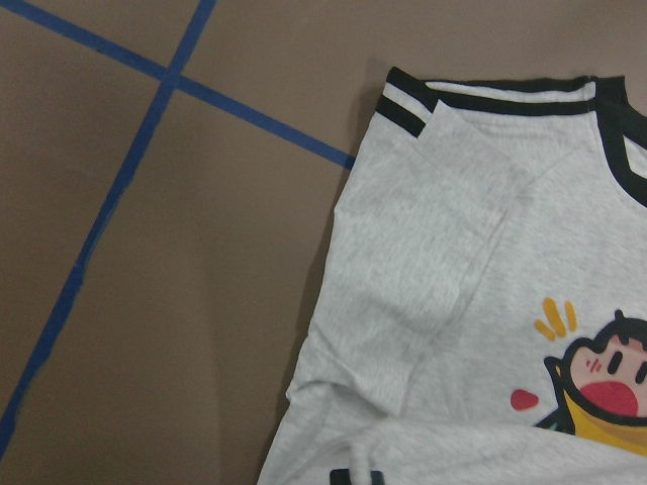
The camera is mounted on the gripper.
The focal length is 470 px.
[request] So how far is the spot at pixel x=9, y=71 from the spot at pixel x=360, y=257? Use m. Roughly is fine.
[reply] 0.26 meters
[request] Please report the distance between the lens and the spot at pixel x=518, y=190. Use m. Roughly is fine.
[reply] 0.37 meters
[request] need distance the spot at pixel x=295, y=407 to the spot at pixel x=518, y=190
Use m. Roughly is fine.
[reply] 0.23 meters
[request] How far off is the spot at pixel x=145, y=447 from the spot at pixel x=246, y=428? Use m. Roughly is fine.
[reply] 0.06 meters
[request] Report the depth value at the spot at pixel x=410, y=371. Use m. Roughly is fine.
[reply] 0.33 meters
[request] So how far away from us is the spot at pixel x=295, y=407 in this picture? Use m. Roughly is fine.
[reply] 0.32 meters
[request] Is the spot at pixel x=9, y=71 in excess of 0.13 meters from the lens? (yes/no)
[reply] Yes
